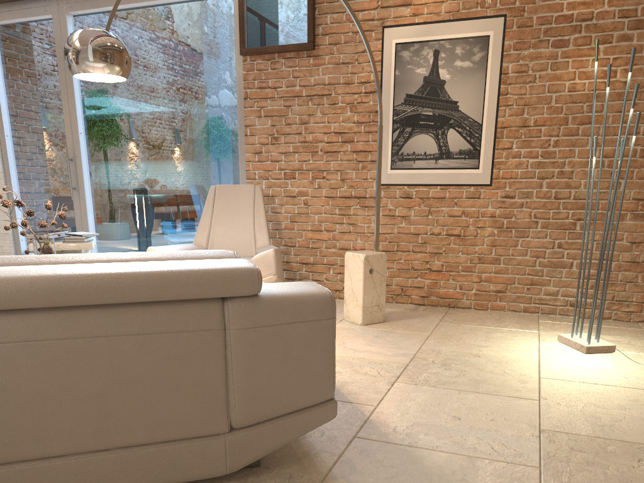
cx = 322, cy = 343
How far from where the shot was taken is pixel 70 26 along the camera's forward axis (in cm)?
530

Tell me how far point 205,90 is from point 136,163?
1.04 metres

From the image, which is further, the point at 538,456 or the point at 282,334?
the point at 538,456

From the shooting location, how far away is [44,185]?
5.93m

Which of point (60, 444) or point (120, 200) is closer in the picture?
point (60, 444)

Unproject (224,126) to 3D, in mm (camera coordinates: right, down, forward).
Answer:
(-897, -1989, 5027)

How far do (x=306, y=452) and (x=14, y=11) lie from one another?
5.83 metres

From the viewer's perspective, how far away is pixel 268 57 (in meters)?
4.62

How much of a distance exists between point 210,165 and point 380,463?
402 cm

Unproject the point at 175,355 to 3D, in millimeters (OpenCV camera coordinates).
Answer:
(-440, 36, 1643)

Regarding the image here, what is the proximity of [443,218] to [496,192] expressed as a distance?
45 centimetres

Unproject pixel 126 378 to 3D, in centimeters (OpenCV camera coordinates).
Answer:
(-57, 10, 161)

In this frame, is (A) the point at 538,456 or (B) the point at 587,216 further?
(B) the point at 587,216

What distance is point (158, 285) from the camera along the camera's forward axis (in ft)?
5.13

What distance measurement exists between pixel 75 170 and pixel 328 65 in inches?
114

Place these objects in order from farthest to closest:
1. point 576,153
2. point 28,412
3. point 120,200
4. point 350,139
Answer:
point 120,200, point 350,139, point 576,153, point 28,412

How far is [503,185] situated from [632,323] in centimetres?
143

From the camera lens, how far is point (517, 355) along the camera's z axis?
3315 millimetres

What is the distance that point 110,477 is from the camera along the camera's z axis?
1675 millimetres

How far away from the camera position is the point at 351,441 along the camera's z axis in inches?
85.8

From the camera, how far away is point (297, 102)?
463 centimetres

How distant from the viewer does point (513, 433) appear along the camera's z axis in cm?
224

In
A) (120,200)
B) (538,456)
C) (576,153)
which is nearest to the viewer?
(538,456)
